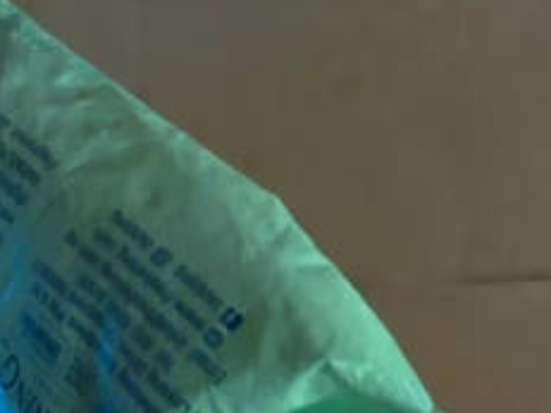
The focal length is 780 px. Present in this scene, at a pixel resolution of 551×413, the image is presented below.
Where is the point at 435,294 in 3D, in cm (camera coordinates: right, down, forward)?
(4.8, 2.8, 26.1)

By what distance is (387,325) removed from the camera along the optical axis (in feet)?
0.871

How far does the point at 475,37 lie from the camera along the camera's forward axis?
0.735 feet

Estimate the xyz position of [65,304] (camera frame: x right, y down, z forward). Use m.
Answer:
(-0.023, 0.011, 0.082)

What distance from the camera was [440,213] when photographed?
24.8 cm

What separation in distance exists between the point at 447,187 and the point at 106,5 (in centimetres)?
11.3

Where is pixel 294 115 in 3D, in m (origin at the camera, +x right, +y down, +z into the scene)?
(0.004, -0.026, 0.232)

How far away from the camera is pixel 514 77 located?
0.230 metres

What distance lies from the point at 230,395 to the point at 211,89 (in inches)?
6.20

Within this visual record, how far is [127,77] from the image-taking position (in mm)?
224

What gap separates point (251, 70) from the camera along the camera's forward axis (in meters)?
0.225

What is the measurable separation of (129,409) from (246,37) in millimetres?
157

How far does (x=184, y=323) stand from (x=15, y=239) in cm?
2.2

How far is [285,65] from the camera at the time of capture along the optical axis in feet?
0.738

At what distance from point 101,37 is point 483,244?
131 millimetres

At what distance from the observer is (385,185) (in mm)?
243

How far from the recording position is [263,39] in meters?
0.221
